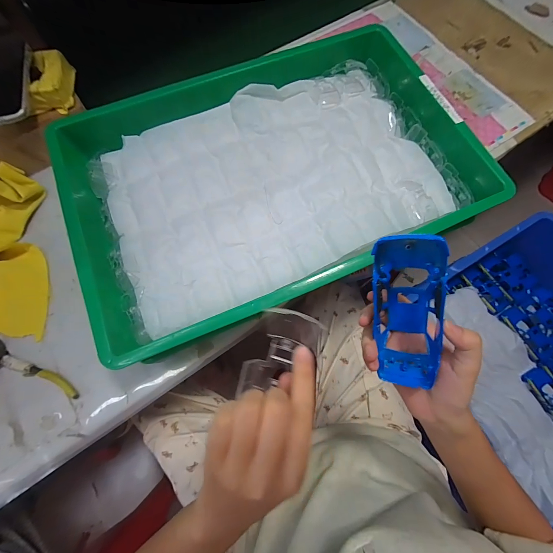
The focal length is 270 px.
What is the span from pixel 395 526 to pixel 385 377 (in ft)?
0.44

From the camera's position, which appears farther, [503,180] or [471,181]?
[471,181]

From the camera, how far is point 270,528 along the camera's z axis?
34.9cm

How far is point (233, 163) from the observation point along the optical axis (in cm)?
39.6

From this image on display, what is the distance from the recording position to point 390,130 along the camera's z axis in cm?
43.0

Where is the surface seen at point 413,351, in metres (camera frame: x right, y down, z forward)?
(0.130, 0.070, 0.250)

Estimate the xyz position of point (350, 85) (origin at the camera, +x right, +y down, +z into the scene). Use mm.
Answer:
(123, -316, 442)

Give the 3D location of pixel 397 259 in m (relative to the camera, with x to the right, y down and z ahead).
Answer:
(0.101, -0.015, 0.221)

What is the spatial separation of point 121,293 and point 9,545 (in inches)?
19.98

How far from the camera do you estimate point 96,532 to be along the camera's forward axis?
922 millimetres

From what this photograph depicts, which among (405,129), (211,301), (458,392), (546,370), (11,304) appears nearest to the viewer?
(458,392)

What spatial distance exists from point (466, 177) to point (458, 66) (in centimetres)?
28.9

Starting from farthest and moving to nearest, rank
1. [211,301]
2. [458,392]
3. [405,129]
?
[405,129] → [211,301] → [458,392]

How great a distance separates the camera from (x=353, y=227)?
0.34m

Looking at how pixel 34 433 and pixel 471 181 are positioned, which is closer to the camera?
pixel 34 433

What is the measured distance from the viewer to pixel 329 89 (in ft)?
1.43

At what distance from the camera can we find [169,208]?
38.4 cm

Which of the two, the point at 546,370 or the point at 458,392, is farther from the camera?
the point at 546,370

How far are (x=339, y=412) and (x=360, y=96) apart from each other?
571 mm

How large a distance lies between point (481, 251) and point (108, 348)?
0.72 metres

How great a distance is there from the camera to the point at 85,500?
910 mm

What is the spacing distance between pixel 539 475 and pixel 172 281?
0.84 m

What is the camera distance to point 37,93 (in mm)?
402
